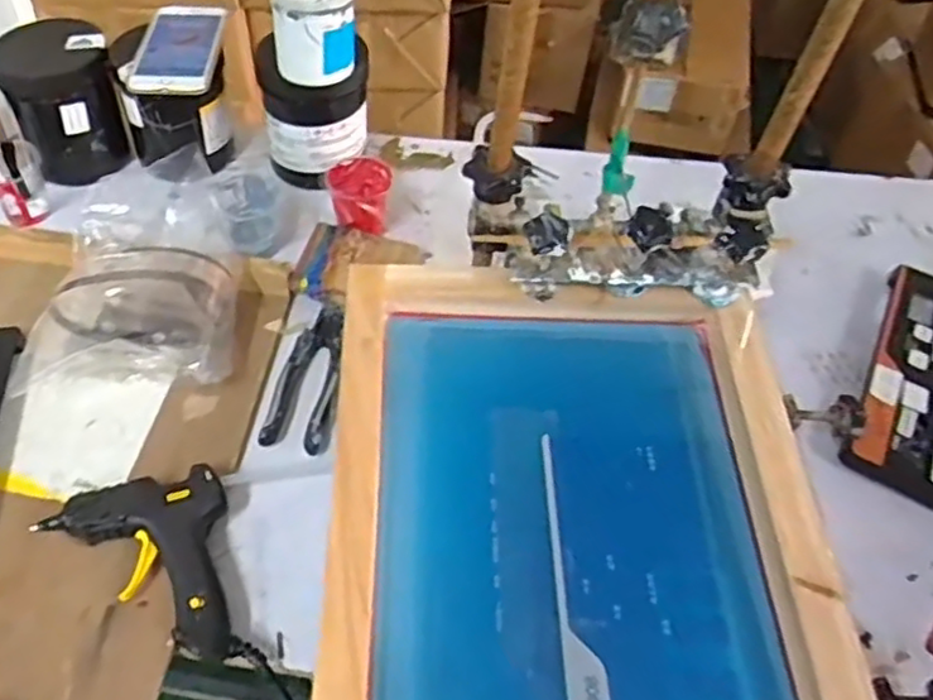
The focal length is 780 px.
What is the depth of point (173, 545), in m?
0.552
